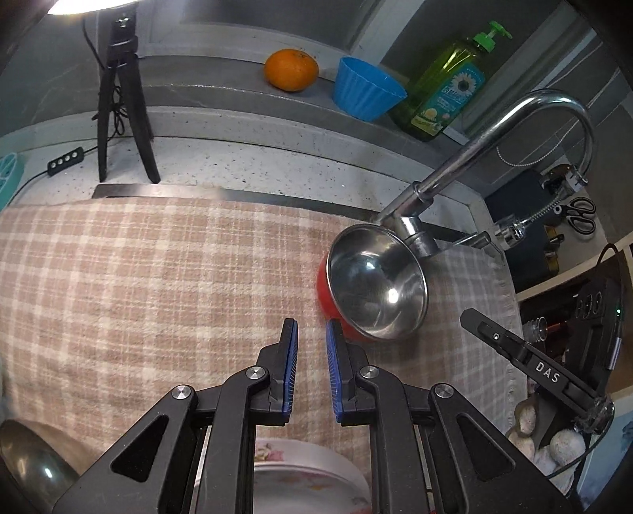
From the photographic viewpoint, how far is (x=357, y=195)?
36.7cm

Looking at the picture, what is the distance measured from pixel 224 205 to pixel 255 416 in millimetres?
216

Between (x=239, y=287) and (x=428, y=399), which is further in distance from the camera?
(x=239, y=287)

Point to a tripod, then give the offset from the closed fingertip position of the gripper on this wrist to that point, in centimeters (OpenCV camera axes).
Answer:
[136, 99], offset (-17.3, -19.6, 2.0)

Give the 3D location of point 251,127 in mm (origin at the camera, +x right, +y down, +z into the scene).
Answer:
(-86, -192, 300)

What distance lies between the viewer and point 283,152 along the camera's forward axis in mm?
346

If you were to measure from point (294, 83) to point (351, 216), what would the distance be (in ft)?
0.674

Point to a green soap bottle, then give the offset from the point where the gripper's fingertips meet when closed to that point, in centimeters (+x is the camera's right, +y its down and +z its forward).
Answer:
(447, 87), offset (20.6, -30.4, 12.6)

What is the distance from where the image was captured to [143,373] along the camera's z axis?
0.490 feet

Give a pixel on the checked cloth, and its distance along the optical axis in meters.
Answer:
(158, 285), 0.183 meters

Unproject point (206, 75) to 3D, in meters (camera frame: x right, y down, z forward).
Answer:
(-0.148, -0.262, 0.241)

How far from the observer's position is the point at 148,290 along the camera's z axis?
0.584 ft

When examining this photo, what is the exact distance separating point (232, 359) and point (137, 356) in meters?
0.084

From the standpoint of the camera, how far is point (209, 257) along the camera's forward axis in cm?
21.2

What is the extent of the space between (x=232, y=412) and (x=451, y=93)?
442mm

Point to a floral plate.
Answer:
[309, 475]

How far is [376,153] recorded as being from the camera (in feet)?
1.222

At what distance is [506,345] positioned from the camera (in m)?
0.134

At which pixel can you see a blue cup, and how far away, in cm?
(365, 89), 25.9 cm

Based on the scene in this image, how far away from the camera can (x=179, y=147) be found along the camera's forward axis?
281mm

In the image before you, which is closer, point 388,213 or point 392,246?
point 392,246

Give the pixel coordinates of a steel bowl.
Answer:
(28, 463)

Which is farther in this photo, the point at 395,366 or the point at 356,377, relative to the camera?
the point at 395,366
